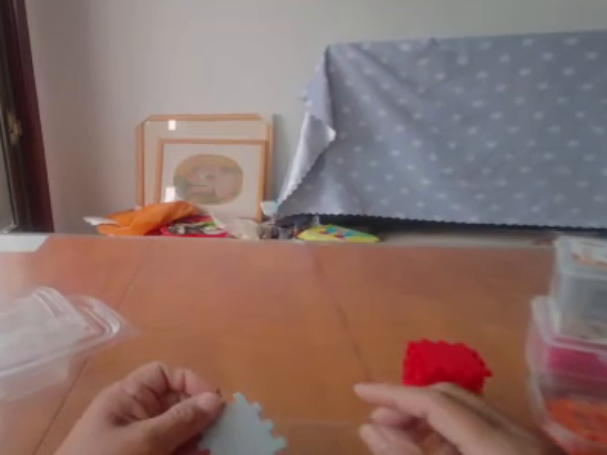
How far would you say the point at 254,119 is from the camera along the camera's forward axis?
66.58 inches

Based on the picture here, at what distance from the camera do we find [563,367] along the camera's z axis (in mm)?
569

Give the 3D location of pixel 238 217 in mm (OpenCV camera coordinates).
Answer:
(-217, -43, 1659)

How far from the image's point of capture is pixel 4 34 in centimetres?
122.1

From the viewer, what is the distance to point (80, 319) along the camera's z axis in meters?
0.523

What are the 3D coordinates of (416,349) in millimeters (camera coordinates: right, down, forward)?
(92, 143, 525)

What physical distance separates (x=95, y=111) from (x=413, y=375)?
1.589 meters

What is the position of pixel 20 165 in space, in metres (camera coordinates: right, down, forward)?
(-0.923, -0.263, 1.432)

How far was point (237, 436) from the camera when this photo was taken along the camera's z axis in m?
0.354

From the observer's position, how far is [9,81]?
1.304 meters

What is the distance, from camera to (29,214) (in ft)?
5.121

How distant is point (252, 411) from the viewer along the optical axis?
14.37 inches

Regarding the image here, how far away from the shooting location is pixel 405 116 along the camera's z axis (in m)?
1.534

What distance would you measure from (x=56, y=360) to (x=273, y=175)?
1.350 meters
